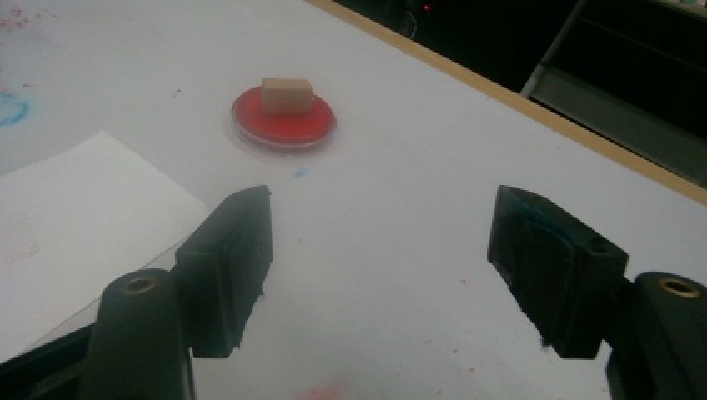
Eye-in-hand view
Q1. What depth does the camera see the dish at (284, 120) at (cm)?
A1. About 27.0 cm.

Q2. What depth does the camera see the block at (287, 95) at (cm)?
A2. About 26.1 cm.

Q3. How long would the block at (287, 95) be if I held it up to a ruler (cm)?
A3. About 3.6 cm.

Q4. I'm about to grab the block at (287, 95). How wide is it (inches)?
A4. About 1.0 in.

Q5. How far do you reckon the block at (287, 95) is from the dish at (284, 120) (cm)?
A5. About 1.9 cm.

